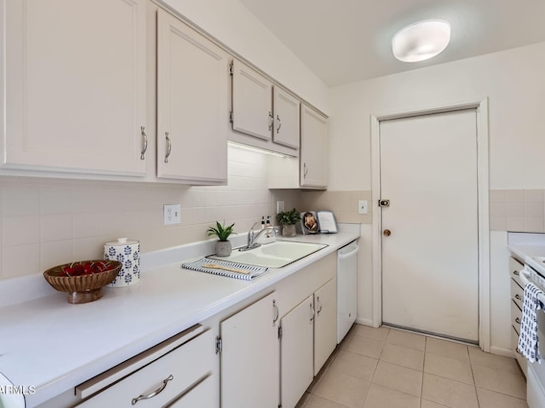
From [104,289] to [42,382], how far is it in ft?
2.01

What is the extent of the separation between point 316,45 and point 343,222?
156cm

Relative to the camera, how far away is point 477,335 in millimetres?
2330

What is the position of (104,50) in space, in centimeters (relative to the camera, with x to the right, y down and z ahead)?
(-58, -53, 99)

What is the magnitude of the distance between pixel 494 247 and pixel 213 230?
214 cm

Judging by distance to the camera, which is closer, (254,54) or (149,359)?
(149,359)

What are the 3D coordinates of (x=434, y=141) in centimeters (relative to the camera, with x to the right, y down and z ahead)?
(139, -54, 245)

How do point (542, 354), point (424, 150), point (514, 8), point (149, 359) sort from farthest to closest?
point (424, 150) > point (514, 8) > point (542, 354) > point (149, 359)

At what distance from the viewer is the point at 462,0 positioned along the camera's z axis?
5.26 feet

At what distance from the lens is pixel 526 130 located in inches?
82.7

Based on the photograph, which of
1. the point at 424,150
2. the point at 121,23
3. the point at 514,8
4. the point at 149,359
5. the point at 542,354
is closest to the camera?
the point at 149,359

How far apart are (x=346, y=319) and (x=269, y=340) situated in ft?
4.12

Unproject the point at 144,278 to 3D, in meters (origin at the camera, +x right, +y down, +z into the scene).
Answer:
(-0.58, 0.34, 1.30)

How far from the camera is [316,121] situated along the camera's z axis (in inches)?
102

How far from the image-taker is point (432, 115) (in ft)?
8.09

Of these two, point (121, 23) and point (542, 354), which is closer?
point (121, 23)

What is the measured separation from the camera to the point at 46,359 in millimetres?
658

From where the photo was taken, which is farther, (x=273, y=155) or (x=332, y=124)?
(x=332, y=124)

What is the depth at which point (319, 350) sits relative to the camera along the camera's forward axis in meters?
1.86

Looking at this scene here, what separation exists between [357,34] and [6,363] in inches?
91.8

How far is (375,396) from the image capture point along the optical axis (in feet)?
5.78

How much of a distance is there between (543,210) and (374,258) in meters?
1.25

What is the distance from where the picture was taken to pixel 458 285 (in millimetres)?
2384
